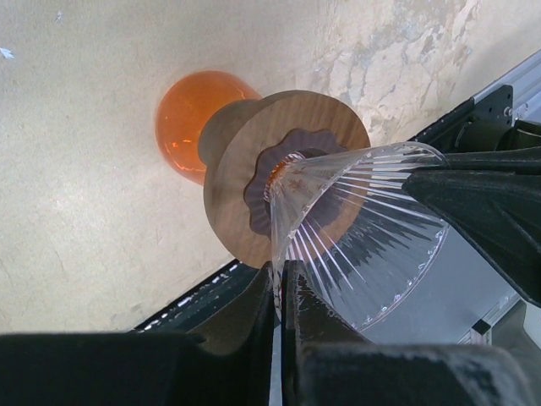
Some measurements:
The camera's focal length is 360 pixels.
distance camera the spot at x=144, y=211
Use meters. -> Depth: 0.31 meters.
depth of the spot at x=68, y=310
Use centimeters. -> The camera is 31 centimeters from the spot at x=68, y=310.
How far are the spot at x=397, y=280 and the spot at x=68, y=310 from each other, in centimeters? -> I get 27 centimeters.
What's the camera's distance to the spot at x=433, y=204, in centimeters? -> 16 centimeters from the camera.
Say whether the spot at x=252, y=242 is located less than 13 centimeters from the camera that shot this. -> No.
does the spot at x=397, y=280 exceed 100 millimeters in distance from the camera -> Yes.
